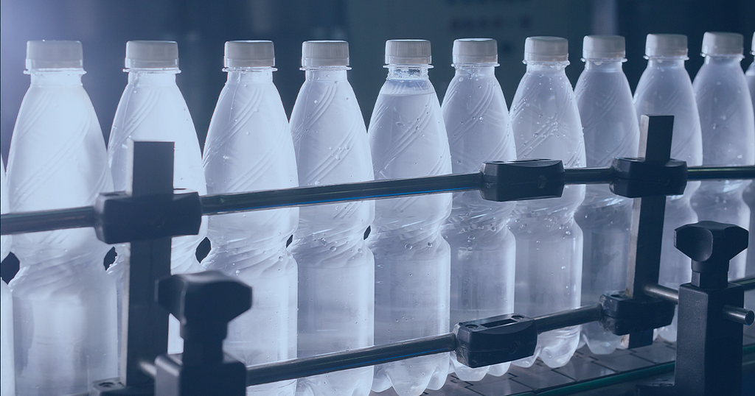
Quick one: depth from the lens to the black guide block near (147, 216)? 560 millimeters.
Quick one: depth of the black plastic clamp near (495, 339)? 657 millimeters.
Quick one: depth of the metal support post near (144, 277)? 576 millimeters.
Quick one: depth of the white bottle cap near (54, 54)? 602 millimeters.
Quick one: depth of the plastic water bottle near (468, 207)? 766 millimeters.
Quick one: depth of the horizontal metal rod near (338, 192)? 626 millimeters.
